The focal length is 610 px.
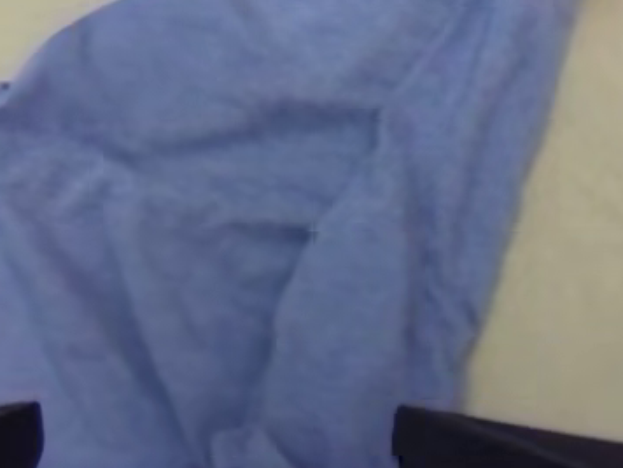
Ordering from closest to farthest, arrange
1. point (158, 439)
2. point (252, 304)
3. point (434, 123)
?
point (158, 439) < point (252, 304) < point (434, 123)

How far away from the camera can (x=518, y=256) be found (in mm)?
286

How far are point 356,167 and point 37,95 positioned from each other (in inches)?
6.44

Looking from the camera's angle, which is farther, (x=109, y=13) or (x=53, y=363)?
(x=109, y=13)

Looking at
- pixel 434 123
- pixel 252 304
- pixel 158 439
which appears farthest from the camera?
pixel 434 123

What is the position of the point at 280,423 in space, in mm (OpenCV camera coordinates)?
(-11, 77, 239)

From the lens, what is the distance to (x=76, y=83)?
283mm

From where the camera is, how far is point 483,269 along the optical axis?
27.7cm

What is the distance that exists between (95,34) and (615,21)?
32.5 centimetres

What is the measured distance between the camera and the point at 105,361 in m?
0.251

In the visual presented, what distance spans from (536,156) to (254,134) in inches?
5.87

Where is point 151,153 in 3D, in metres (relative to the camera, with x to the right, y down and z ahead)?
(-0.077, -0.040, 0.286)

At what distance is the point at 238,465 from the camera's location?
0.232m

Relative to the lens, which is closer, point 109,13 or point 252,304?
point 252,304

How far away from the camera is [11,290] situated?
0.850ft

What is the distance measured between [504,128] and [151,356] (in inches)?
8.19

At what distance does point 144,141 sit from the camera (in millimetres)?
288

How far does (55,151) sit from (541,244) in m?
0.249

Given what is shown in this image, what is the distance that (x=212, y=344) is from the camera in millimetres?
259

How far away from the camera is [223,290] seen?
26.7 centimetres

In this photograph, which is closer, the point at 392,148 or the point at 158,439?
the point at 158,439

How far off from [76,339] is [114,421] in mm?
42

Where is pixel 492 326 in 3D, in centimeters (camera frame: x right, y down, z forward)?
(8.6, 4.2, 27.3)
